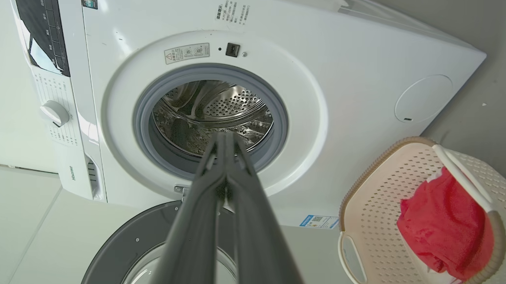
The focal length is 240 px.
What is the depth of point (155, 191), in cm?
65.8
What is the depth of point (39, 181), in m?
1.325
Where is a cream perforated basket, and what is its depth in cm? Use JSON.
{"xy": [396, 281], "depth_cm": 47.4}
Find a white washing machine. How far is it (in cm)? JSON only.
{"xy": [181, 51], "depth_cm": 42.8}
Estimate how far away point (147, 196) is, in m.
0.667
